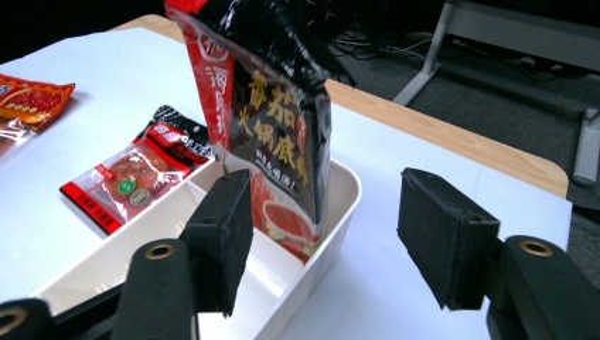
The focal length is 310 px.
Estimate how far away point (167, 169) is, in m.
0.32
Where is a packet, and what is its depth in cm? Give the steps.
Location: (119, 187)
Edge pixels: (85, 213), (197, 123)
Apparent size = √((197 − 85)² + (213 − 123)²) = 144 px
True size ≈ 15.0 cm
Distance = focal length × true size / apparent size = 310 × 15.0 / 144 = 32.3 cm
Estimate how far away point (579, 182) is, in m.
1.18
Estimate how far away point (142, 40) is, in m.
0.54
